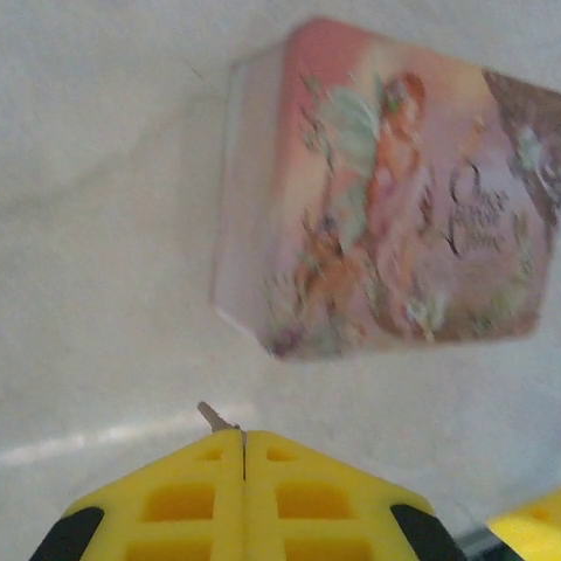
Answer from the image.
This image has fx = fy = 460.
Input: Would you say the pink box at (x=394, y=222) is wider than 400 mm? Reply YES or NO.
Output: NO
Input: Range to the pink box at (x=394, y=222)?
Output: around 27.0 cm
